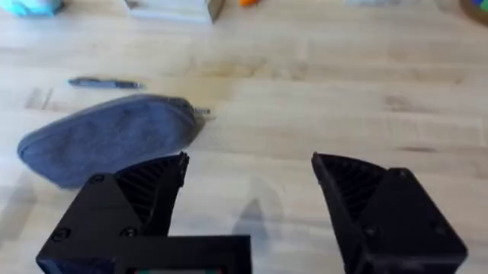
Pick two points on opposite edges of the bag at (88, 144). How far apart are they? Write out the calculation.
Actual size ~ 23.6 cm
Edges: (28, 167), (194, 107)
Size in pixels = sqrt((194 - 28)**2 + (167 - 107)**2) = 177 px
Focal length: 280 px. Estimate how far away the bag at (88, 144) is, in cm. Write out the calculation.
Depth = focal length * actual size / size in pixels = 280 * 23.6 / 177 = 37.3 cm
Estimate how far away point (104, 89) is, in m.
0.489
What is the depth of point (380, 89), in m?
0.420
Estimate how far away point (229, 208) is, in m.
0.381
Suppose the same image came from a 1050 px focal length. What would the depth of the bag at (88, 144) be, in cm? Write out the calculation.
Depth = focal length * actual size / size in pixels = 1050 * 23.6 / 177 = 140.0 cm
